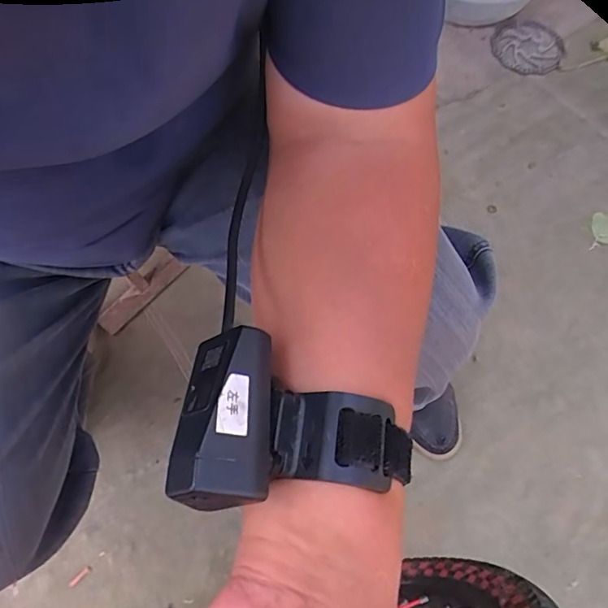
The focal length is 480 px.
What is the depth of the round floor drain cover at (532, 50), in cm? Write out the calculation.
Edges: (490, 46), (564, 47)
Physical span: about 16.1 cm
Span in the image = sqrt((564 - 490)^2 + (47 - 46)^2) = 74 px
Depth = focal length * physical span / span in the image = 480 * 16.1 / 74 = 104.4 cm
